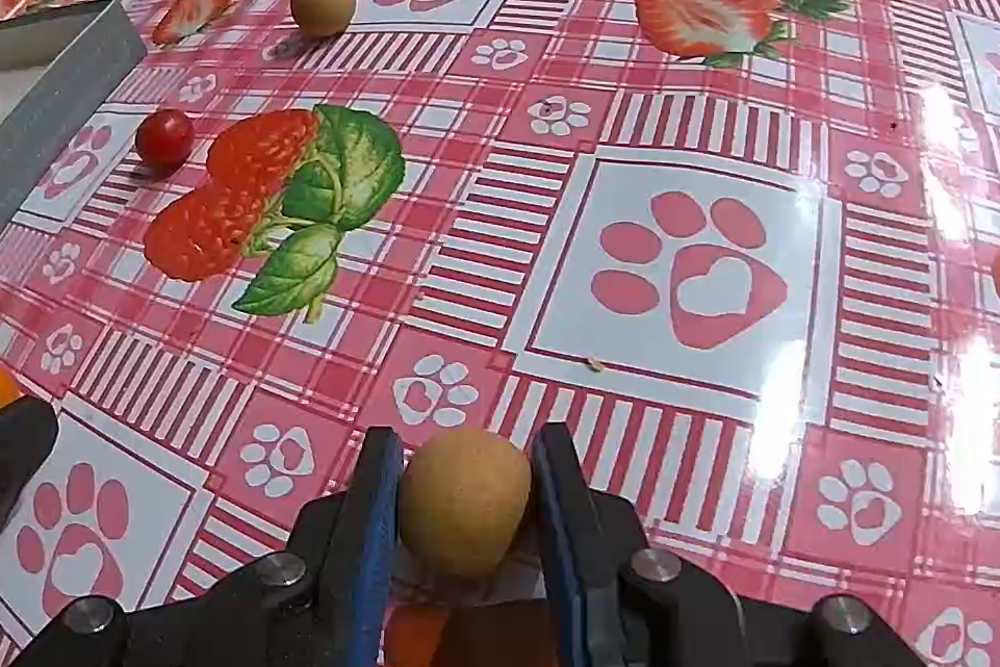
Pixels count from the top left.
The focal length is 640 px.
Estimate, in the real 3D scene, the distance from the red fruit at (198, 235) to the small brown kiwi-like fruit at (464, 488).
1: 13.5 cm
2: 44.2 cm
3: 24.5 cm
1

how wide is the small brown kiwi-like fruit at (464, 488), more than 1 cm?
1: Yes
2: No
1

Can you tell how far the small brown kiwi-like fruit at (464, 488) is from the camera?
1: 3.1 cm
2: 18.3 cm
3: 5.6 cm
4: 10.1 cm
4

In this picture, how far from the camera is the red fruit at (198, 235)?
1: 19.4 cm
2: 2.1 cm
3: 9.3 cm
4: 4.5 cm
1

